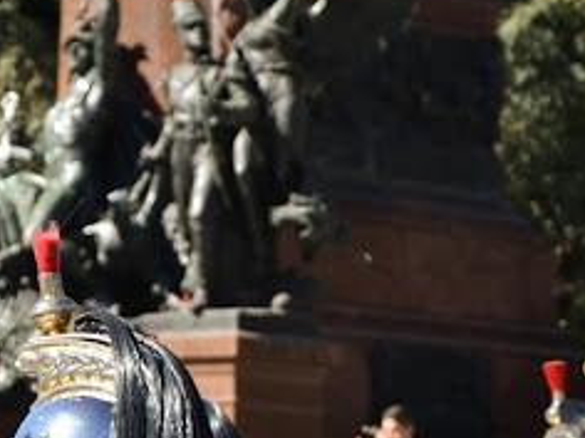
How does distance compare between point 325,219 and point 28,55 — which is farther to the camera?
point 28,55

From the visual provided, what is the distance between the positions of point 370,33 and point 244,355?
4234 millimetres

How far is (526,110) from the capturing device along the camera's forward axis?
31993 mm

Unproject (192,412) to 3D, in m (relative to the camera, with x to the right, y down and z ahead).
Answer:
(-0.14, 0.26, 4.79)

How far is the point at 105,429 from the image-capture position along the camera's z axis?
189 inches

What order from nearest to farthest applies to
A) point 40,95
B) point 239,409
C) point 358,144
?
point 239,409 → point 358,144 → point 40,95

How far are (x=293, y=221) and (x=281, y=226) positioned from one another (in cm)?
26

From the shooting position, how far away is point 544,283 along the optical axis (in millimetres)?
24828

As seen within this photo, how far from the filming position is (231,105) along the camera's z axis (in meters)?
20.6

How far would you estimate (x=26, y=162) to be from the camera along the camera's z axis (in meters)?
22.6

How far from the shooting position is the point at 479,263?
963 inches

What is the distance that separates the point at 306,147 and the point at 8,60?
8251 millimetres

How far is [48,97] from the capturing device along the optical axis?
30174 millimetres

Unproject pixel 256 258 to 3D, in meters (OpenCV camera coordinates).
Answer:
(-0.21, 0.23, 20.69)

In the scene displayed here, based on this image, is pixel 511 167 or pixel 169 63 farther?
pixel 511 167

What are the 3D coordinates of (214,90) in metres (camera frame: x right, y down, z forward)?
(-0.45, -0.75, 20.67)

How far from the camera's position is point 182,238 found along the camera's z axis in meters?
20.9

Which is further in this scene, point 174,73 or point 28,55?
point 28,55

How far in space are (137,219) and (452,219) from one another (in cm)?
372

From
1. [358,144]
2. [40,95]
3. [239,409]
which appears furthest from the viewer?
[40,95]

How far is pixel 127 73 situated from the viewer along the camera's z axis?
23.1 m

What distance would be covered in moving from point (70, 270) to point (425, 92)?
4.19 metres

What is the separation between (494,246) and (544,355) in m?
0.84
